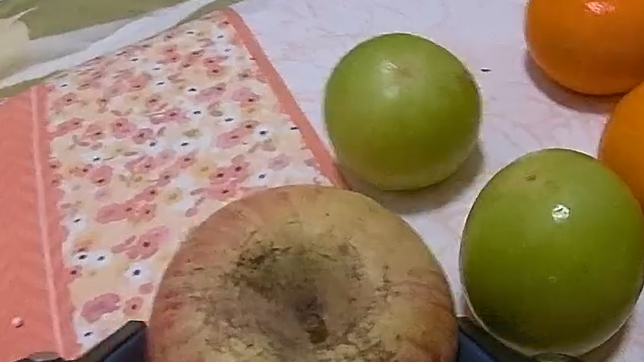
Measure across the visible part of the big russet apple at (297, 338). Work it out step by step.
Physical size ≈ 6.5 cm
Opposite edges: (148, 359), (455, 317)
Size in the image = √((455 - 148)² + (359 - 317)²) = 310 px
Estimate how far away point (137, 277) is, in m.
0.206
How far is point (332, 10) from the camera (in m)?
0.289
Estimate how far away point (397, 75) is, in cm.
18.1
